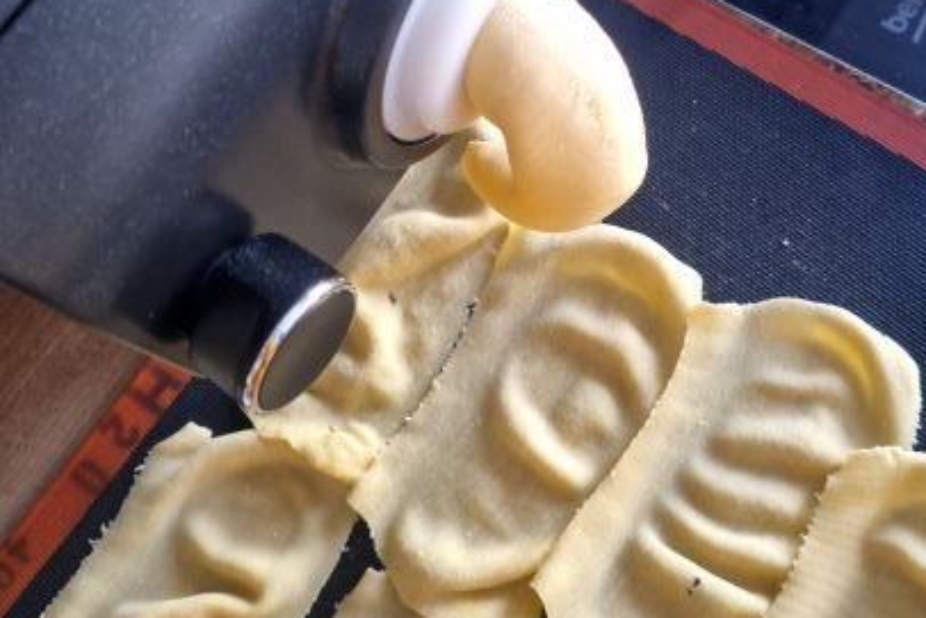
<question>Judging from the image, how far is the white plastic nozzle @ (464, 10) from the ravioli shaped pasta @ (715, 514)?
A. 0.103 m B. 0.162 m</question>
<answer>B</answer>
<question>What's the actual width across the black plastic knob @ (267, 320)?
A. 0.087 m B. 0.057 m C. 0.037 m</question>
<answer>C</answer>
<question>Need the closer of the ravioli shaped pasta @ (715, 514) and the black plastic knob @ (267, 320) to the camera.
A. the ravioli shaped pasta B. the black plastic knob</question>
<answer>B</answer>
